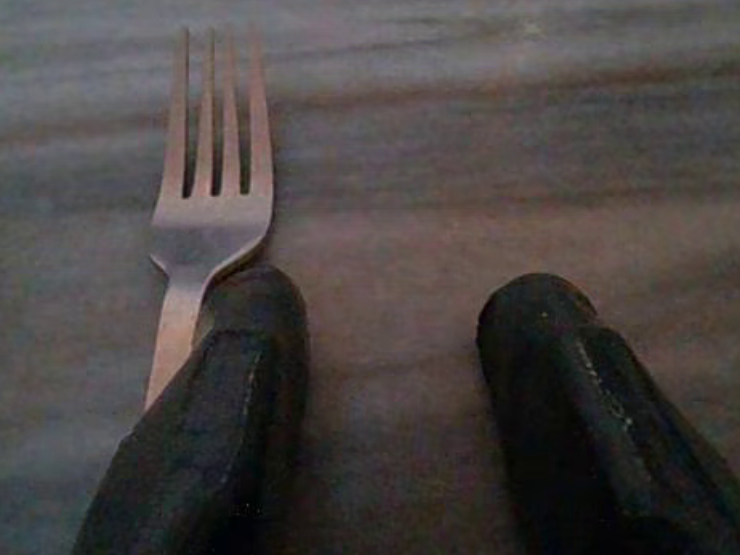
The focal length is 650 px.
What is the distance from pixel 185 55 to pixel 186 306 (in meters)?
0.080

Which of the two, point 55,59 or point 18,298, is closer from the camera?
point 18,298

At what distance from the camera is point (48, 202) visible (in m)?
0.128

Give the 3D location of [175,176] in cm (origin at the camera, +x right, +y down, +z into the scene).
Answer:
(-3.9, -2.0, 12.8)

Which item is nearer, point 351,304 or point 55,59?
point 351,304

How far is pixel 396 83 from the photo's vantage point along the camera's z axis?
0.149m

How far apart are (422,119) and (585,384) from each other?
0.080 meters

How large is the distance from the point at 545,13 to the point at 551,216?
7.2 centimetres

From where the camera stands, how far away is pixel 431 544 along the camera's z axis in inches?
3.33

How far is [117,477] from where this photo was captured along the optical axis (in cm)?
6.2

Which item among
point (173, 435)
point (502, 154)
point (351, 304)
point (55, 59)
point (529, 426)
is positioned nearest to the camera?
point (173, 435)

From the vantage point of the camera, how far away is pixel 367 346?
0.105 m

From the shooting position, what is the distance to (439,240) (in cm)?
11.9

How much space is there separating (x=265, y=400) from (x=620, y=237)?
0.244 ft

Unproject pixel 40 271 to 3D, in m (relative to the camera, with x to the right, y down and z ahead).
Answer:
(-0.061, -0.001, 0.117)

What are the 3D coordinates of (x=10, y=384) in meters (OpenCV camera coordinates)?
(-0.058, 0.017, 0.102)

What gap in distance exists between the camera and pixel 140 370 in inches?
4.02

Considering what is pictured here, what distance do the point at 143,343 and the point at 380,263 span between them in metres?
0.043

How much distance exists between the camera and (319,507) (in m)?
0.088

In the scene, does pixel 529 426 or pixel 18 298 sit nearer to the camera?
pixel 529 426

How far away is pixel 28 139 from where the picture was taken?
0.142 metres

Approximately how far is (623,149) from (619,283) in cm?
3.6

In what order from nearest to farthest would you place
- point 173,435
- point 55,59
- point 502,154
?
point 173,435
point 502,154
point 55,59
